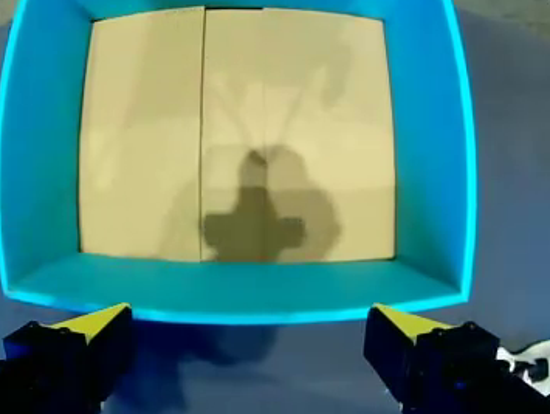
The distance between the lens and pixel [485, 250] is 14.6 inches.
The segment joining pixel [315, 352] and pixel [195, 366] has a length of 5.6 inches.
In this image, the depth of pixel [315, 352] is roughly 14.1 inches.
Of pixel [149, 5] and pixel [195, 366], the more remote from the camera is pixel [195, 366].
The distance from the camera to pixel [233, 318] comes out to 8.2 inches.
The depth at pixel [169, 44] is 12.5 inches.
